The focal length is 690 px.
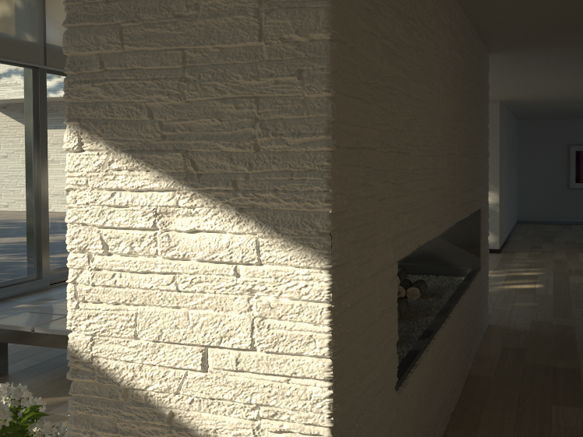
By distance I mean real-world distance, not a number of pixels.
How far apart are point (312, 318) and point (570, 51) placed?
13.3 ft

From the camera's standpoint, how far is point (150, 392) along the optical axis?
1683 mm

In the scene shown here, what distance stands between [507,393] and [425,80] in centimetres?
186

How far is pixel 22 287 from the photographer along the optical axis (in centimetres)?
630

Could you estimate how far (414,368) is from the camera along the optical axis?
2.42m

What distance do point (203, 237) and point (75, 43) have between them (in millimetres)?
575

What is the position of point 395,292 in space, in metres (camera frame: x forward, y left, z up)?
(2.07, -0.31, -0.22)

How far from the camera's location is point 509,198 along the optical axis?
35.1ft

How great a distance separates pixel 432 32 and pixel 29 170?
480cm

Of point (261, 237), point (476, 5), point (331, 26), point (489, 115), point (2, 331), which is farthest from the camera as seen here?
point (489, 115)

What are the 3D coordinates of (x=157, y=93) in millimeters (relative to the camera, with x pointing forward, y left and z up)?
(1600, 313, 290)

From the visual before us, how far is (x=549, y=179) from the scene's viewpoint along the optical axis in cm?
1275

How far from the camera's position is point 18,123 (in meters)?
6.22

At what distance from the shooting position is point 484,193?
4.59 metres

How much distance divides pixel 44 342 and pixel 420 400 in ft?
7.14

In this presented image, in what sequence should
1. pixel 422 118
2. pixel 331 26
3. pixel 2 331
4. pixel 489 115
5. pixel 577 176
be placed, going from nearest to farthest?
pixel 331 26 < pixel 422 118 < pixel 2 331 < pixel 489 115 < pixel 577 176

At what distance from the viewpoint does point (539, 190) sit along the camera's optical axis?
12.8 m

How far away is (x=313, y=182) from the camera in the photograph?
1.49 metres

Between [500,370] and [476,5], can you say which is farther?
[500,370]

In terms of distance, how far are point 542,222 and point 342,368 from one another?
480 inches

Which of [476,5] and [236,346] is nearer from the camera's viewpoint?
[236,346]

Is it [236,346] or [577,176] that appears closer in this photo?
[236,346]

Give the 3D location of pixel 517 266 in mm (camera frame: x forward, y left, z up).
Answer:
(7773, -2540, -534)
